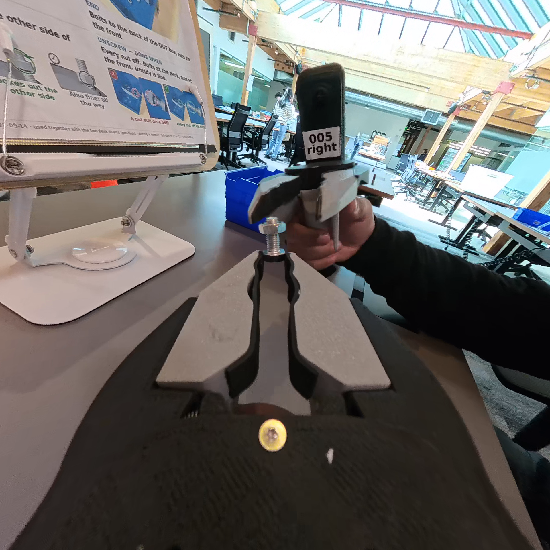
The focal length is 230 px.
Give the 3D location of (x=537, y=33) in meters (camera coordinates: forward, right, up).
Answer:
(3.901, 4.443, 4.080)

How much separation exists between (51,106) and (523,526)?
0.501 metres

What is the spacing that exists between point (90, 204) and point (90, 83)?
1.010ft

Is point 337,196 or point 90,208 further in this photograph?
point 90,208

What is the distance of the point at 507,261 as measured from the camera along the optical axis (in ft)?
7.843

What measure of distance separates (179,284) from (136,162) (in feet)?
0.513

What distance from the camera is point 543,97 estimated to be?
4677 mm

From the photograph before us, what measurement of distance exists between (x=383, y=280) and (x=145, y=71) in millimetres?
368

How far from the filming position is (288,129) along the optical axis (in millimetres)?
4607

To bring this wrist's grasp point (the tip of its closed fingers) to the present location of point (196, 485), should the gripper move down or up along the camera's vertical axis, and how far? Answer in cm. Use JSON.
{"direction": "down", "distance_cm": 5.4}

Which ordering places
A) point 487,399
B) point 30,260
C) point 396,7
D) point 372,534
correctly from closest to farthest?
point 372,534 < point 30,260 < point 487,399 < point 396,7

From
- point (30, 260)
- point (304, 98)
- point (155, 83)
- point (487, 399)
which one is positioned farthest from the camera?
point (487, 399)

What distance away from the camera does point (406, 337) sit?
0.338 m

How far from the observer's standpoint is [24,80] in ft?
0.540

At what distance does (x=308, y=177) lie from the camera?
228 mm

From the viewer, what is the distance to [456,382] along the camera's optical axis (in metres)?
0.295

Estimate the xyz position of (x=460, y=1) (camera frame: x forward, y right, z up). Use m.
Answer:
(4.322, 3.468, 5.121)

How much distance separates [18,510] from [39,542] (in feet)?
0.558

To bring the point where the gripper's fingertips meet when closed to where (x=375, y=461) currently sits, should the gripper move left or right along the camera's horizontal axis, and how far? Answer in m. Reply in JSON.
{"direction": "right", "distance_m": 0.020}

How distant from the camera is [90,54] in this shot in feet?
0.656

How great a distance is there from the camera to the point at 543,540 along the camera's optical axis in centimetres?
27.8

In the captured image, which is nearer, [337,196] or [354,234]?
[337,196]

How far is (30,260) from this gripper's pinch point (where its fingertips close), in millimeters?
320

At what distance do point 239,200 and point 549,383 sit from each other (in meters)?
0.667

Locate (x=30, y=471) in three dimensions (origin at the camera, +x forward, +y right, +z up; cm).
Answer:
(14.7, -15.6, -12.5)

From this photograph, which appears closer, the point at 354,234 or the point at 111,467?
the point at 111,467

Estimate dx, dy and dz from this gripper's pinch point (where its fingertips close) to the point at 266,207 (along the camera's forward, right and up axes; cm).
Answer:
(1.2, -0.6, 3.3)
